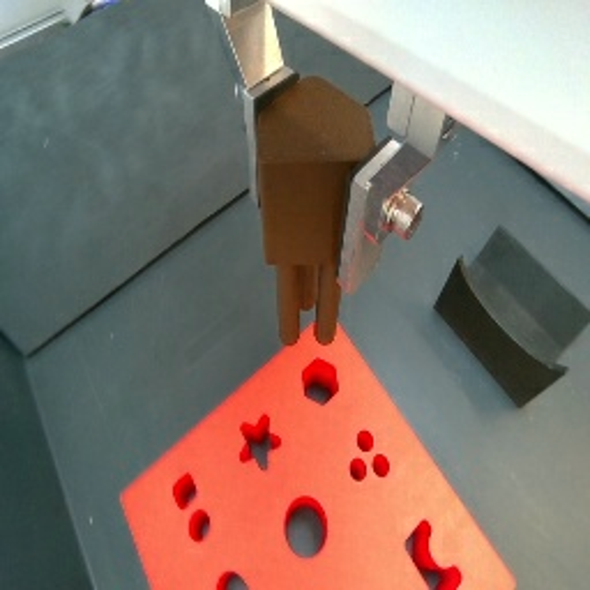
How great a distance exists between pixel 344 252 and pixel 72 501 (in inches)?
13.96

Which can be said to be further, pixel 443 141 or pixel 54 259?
pixel 54 259

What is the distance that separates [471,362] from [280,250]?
0.329m

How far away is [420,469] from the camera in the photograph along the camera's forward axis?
307 mm

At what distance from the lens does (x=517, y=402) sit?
37.4 cm

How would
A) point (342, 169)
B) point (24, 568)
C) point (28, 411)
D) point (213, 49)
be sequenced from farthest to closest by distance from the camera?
point (213, 49) > point (28, 411) > point (24, 568) > point (342, 169)

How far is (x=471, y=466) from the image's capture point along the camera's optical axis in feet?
1.162

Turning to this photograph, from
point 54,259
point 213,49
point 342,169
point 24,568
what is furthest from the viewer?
point 213,49

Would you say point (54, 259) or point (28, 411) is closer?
point (28, 411)

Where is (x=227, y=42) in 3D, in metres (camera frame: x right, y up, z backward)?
(-0.022, 0.068, -0.127)

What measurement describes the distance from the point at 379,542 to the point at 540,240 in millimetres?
365

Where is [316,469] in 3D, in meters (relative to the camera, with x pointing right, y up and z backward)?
(0.025, -0.111, -0.309)

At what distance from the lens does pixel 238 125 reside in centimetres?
47.2

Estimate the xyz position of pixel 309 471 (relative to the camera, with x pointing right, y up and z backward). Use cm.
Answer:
(1.9, -11.2, -30.9)

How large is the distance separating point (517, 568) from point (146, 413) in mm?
372

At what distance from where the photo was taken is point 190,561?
0.284m

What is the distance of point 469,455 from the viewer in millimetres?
359

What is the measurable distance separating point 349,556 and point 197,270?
292 millimetres

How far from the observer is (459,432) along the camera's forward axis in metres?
0.368

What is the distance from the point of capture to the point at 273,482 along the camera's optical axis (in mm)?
306

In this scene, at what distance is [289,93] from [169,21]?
354mm

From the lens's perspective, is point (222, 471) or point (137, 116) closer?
point (222, 471)

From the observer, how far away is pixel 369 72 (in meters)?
0.552
